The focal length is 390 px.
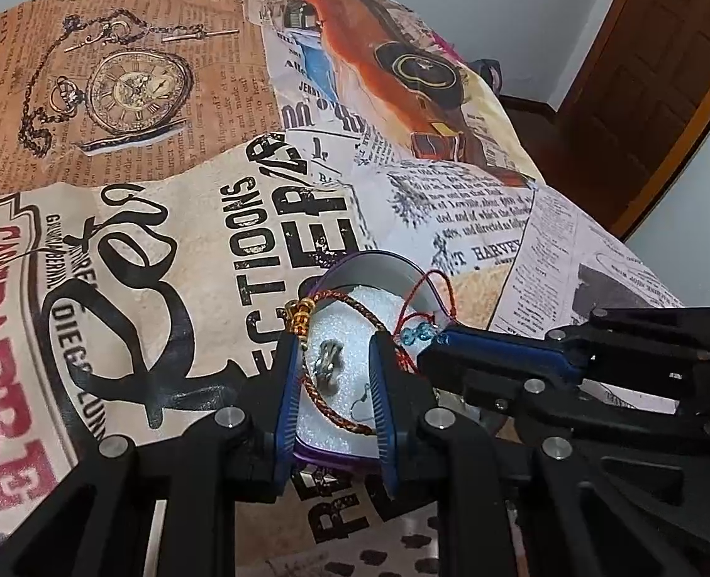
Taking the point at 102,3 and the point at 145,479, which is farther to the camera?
the point at 102,3

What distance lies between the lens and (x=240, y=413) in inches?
3.18

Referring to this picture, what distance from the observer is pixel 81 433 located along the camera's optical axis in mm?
135

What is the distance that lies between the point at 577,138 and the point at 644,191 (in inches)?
38.42

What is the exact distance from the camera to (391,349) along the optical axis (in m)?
0.110

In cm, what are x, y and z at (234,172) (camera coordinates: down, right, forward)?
(-7.7, -8.1, 24.3)

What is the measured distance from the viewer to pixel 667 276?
2.987 feet

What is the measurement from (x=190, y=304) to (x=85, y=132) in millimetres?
293

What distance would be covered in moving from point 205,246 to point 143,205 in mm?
83

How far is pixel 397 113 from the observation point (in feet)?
1.593

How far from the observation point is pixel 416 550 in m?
0.129

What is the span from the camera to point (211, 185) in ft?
0.762

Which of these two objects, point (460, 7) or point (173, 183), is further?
point (460, 7)

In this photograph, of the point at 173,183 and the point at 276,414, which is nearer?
the point at 276,414

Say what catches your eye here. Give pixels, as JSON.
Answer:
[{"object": "small silver ring", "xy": [328, 364]}, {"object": "brown braided cord bracelet", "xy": [327, 411]}, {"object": "wooden door", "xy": [696, 0]}]

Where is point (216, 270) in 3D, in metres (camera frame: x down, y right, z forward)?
(-0.008, -0.067, 0.180)

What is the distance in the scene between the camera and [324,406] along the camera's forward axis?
12.9 centimetres

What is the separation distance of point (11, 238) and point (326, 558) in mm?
313
